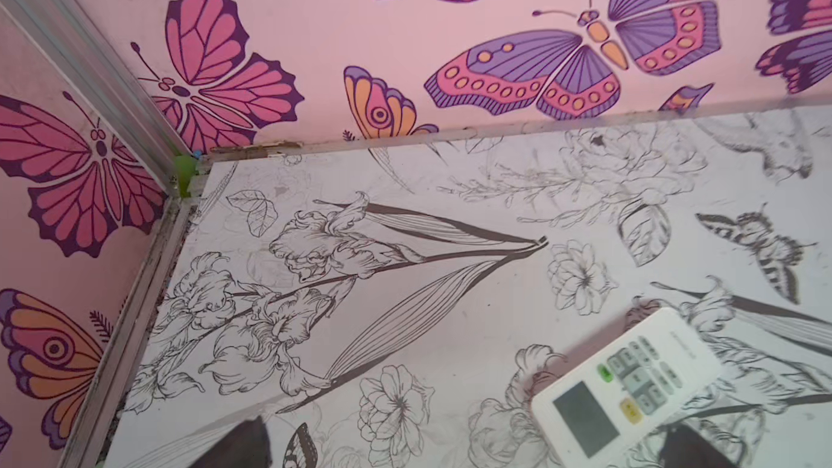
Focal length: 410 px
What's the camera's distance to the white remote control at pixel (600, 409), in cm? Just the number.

27.0

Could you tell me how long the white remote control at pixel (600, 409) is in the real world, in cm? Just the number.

13.1

